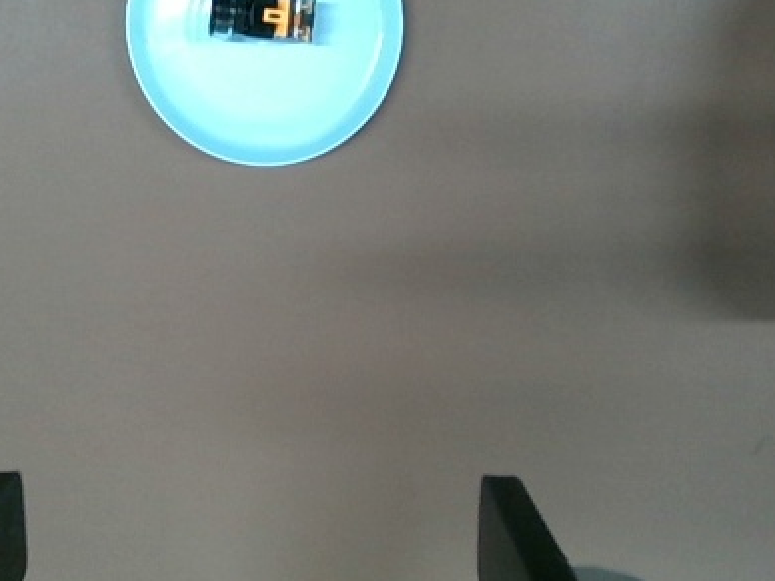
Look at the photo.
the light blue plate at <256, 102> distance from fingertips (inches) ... 15.9
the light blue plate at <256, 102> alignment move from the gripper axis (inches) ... 0.8 to the left / 4.5 up
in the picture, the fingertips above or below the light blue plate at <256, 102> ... below
